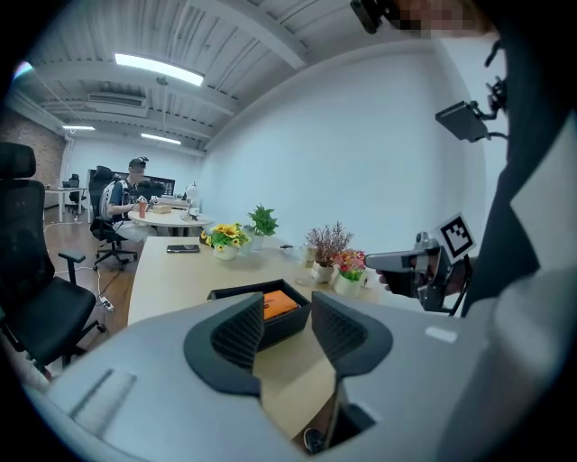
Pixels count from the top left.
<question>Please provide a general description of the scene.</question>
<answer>The photo shows a bright office-like room with a light-coloured table bearing several potted plants and a black open box with an orange item inside. A person is seated at another table in the background, and black office chairs stand on the left. Another gripper device with a square black-and-white marker is visible on the right.</answer>
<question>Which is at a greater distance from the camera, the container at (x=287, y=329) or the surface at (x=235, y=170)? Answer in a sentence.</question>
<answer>I'd go with the surface at (x=235, y=170).</answer>
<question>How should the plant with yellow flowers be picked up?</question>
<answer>It should be grasped gently by its pot and kept upright, so that the flowers are not crushed.</answer>
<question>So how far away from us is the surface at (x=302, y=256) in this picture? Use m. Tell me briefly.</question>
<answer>0.5 metres.</answer>
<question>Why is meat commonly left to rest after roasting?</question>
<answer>Resting allows the meat to retain more of its juices when it is carved.</answer>
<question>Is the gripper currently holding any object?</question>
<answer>No, the jaws are open and no object is held between them.</answer>
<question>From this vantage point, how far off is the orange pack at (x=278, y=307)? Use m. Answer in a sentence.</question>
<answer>I'd estimate 0.3 metres.</answer>
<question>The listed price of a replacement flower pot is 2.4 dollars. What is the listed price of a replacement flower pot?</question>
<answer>The listed price is 2.4 dollars.</answer>
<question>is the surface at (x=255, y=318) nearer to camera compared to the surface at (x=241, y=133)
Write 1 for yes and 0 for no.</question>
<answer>1</answer>
